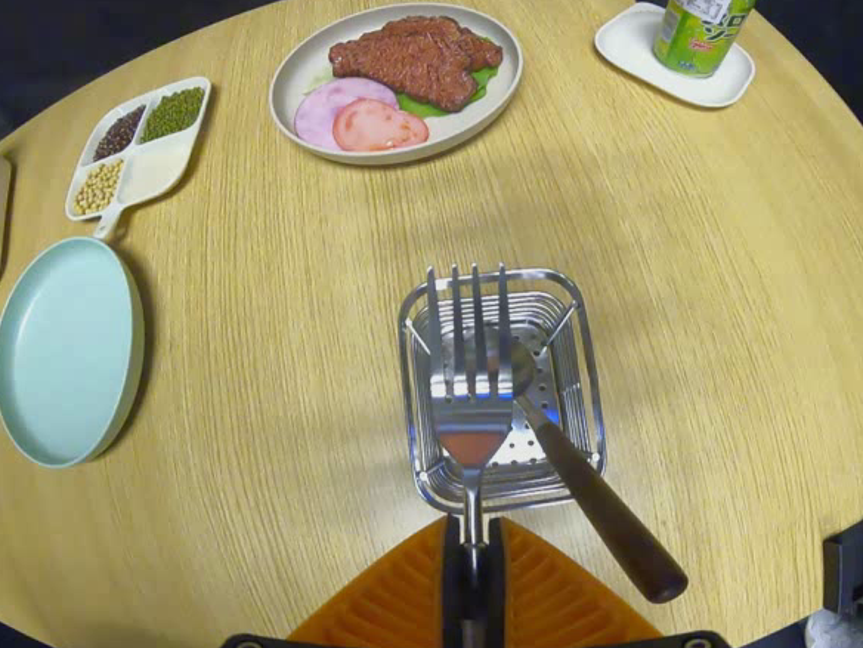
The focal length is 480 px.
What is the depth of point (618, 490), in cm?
26.9
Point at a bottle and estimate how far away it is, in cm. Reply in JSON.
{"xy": [717, 22], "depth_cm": 26.2}
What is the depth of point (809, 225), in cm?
30.7
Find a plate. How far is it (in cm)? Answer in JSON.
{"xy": [303, 70], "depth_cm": 35.7}
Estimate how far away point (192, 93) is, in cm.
37.0
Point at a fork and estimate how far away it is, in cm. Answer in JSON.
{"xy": [473, 385], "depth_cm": 14.8}
